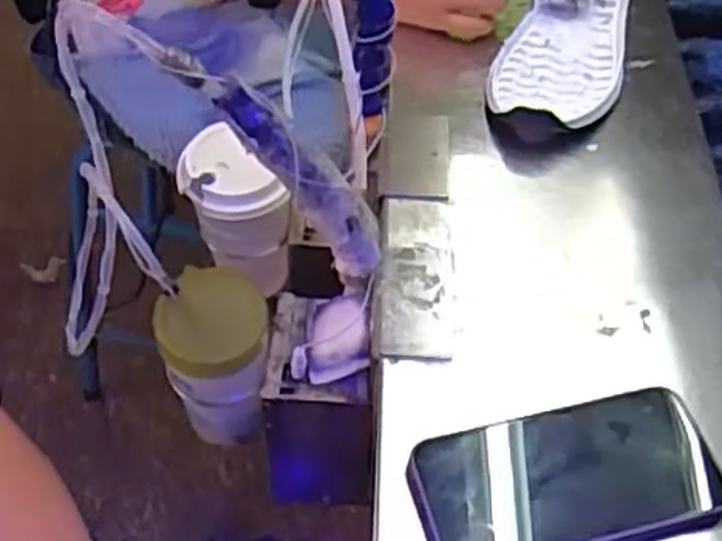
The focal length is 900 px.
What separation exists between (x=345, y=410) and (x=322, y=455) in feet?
0.260

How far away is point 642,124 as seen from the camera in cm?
70.4

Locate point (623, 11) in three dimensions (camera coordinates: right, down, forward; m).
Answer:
(0.228, -0.225, 0.783)

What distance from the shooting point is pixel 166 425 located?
1370 mm

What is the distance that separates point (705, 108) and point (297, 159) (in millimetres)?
458

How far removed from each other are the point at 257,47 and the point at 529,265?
0.417 metres

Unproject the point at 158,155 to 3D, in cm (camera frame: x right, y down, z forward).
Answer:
(-20.3, -11.5, 90.1)

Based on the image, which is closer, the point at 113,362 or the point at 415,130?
the point at 415,130

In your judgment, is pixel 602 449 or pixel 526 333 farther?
pixel 526 333

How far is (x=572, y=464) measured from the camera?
49.5 cm

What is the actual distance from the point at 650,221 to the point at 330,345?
0.239 meters

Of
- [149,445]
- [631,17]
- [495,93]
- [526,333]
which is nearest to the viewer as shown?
[526,333]

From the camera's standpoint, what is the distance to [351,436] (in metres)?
0.624

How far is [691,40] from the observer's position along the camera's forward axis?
0.830 metres

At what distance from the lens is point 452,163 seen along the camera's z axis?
654mm

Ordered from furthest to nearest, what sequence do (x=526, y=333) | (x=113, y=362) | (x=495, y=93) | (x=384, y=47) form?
1. (x=113, y=362)
2. (x=495, y=93)
3. (x=384, y=47)
4. (x=526, y=333)

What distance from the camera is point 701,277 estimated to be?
0.596 metres

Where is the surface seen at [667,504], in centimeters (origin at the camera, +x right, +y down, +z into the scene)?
(16.5, 12.6, 49.1)

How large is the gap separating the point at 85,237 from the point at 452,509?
1.526ft

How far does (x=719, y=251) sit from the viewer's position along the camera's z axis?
60.6cm

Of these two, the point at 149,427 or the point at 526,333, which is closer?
the point at 526,333

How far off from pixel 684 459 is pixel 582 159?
25.5 centimetres

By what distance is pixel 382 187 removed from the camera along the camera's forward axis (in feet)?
2.155
